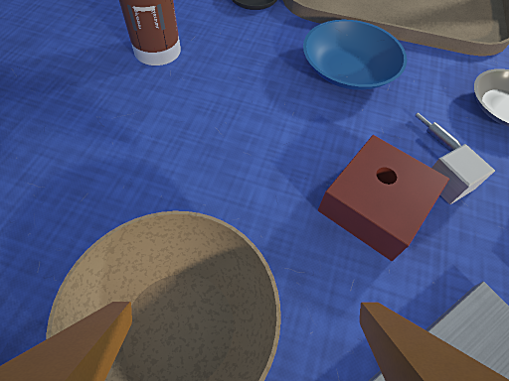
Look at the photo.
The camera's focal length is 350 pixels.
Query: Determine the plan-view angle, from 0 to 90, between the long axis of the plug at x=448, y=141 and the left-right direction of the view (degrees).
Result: 56
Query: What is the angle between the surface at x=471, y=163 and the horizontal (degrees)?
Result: 0
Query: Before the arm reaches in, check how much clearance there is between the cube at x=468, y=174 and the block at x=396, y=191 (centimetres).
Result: 0.7
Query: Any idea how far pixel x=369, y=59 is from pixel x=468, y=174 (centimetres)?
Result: 16.5
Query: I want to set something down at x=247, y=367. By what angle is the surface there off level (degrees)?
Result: 59
